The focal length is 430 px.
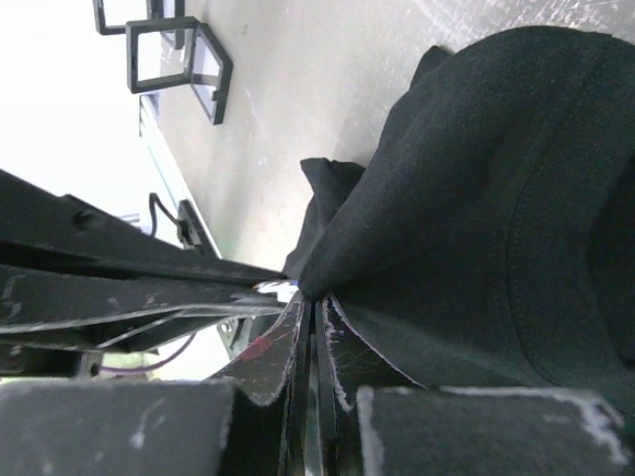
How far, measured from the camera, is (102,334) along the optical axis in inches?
7.00

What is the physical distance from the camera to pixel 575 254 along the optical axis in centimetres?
13.3

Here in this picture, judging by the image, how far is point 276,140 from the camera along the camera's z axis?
1.145 ft

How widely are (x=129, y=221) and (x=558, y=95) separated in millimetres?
841

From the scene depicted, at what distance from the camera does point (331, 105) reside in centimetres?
27.9

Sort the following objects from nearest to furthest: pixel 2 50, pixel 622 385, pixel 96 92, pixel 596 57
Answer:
pixel 596 57
pixel 622 385
pixel 2 50
pixel 96 92

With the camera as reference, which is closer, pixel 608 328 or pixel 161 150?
pixel 608 328

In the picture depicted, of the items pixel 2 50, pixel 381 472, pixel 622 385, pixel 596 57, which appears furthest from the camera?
pixel 2 50

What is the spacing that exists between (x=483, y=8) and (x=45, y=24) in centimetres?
57.3

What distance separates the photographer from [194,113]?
493 mm

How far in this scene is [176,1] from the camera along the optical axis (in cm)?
44.4

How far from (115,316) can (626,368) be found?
0.172m

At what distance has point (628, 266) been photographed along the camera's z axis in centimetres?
13.4

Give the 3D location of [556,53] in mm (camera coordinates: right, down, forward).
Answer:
(66, -51, 115)

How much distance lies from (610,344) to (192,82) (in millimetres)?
434

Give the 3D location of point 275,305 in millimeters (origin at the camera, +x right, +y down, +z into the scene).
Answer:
(-17, 27, 173)

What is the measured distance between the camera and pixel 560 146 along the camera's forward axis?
0.122 metres

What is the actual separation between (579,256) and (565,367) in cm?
3.8

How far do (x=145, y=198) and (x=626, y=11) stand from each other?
2.644 feet

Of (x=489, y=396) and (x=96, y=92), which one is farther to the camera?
(x=96, y=92)

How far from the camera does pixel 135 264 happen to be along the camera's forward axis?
6.04 inches

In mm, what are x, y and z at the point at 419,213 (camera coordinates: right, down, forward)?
(30, -7, 125)
